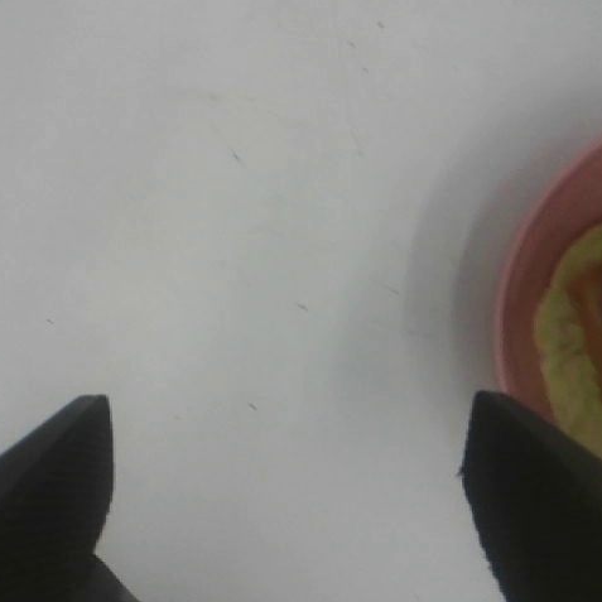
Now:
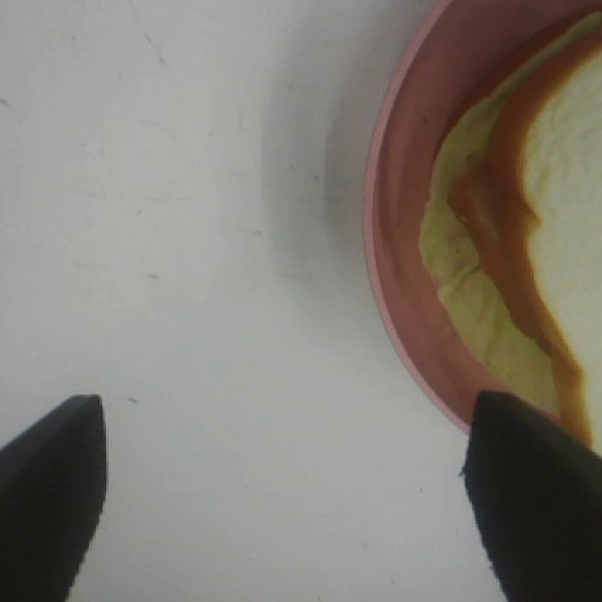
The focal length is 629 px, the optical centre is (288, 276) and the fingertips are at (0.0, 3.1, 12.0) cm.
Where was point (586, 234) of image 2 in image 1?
out of view
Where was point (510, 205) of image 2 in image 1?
out of view
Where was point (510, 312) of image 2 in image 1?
[601, 392]
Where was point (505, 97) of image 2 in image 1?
out of view
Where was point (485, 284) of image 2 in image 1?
[583, 366]
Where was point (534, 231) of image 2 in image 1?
out of view
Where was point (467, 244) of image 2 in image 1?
[575, 327]
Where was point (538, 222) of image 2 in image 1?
out of view
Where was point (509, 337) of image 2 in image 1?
[595, 417]
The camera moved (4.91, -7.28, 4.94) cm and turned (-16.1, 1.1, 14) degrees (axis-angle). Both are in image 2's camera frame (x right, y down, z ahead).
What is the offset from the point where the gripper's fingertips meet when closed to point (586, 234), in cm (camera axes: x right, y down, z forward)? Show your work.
In image 1: out of view, so can't triangulate
Estimated depth ≈ 19.7 cm
Right of the camera = (x - centre x) × depth / focal length = (586 - 288) × 19.7 / 629 = 9.3 cm
Down from the camera = (y - centre y) × depth / focal length = (234 - 276) × 19.7 / 629 = -1.3 cm
From the fingertips = (right, down, depth) - fingertips = (9.3, -1.3, 19.7) - (0.0, 3.1, 12.0) = (9.3, -4.4, 7.7) cm
Is that point where the fingertips would close? no
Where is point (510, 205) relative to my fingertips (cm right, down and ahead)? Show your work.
In image 1: out of view, so can't triangulate
Estimated depth ≈ 19.8 cm
Right of the camera = (x - centre x) × depth / focal length = (510 - 288) × 19.8 / 629 = 7.0 cm
Down from the camera = (y - centre y) × depth / focal length = (205 - 276) × 19.8 / 629 = -2.2 cm
From the fingertips = (right, down, depth) - fingertips = (7.0, -2.2, 19.8) - (0.0, 3.1, 12.0) = (7.0, -5.3, 7.8) cm
Is that point where the fingertips would close? no
